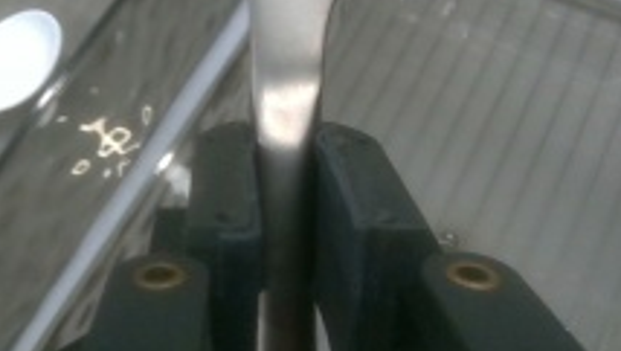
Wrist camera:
Is the gap between the camera and point 399,91 smaller than 11 cm?
no
Is the gap between the camera and point 567,285 smaller than 50 cm?
yes
Is the gap between the camera and point 39,265 smaller than 9 cm?
no
Is the gap between the camera and point 352,204 smaller than 15 cm?
yes
